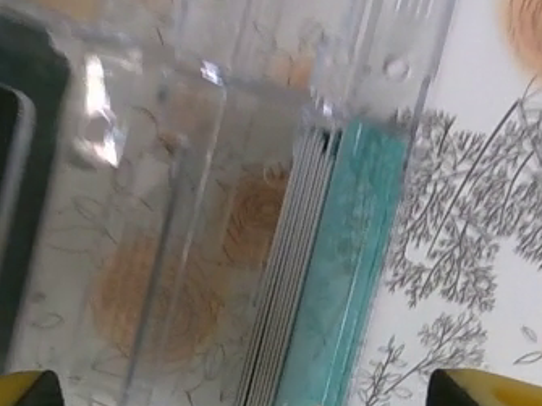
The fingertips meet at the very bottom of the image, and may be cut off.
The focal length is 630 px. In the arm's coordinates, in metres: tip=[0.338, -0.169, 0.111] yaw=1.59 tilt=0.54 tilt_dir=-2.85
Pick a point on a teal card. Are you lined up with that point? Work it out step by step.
Teal card: pixel (348, 298)
Going straight down, the gripper lands at: (271, 346)
Gap right in the image ≈ 0.016 m
Gap up in the image ≈ 0.004 m
Image right, in the arm's axes = (cos(yaw), sin(yaw)) = (cos(1.59), sin(1.59)) = (-0.019, 1.000)
Image up, in the arm's axes = (-sin(yaw), cos(yaw)) = (-1.000, -0.019)
Move = gap right * image right + gap up * image up = 0.016 * (-0.019, 1.000) + 0.004 * (-1.000, -0.019) = (-0.004, 0.016) m
Target = tip + move = (0.338, -0.169) + (-0.004, 0.016) = (0.334, -0.153) m
Distance to move = sqrt((-0.004)^2 + 0.016^2) = 0.016 m
Lined up (within 0.02 m)? 0.016 < 0.02, so yes
